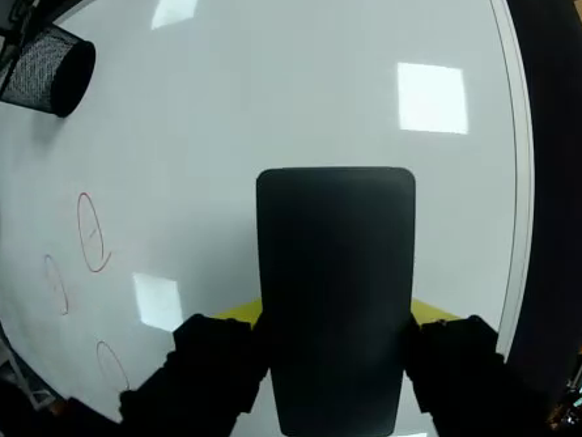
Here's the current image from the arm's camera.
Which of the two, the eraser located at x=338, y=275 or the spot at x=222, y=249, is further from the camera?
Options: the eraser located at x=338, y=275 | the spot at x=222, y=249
the spot at x=222, y=249
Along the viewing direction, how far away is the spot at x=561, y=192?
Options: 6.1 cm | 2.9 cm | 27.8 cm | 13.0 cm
13.0 cm
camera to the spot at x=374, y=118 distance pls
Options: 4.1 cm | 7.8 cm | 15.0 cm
15.0 cm
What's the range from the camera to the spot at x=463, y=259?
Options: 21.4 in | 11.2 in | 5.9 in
5.9 in
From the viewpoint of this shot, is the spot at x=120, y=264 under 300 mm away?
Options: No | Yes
Yes
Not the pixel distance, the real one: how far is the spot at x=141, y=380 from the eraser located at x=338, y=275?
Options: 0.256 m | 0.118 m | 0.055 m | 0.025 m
0.256 m
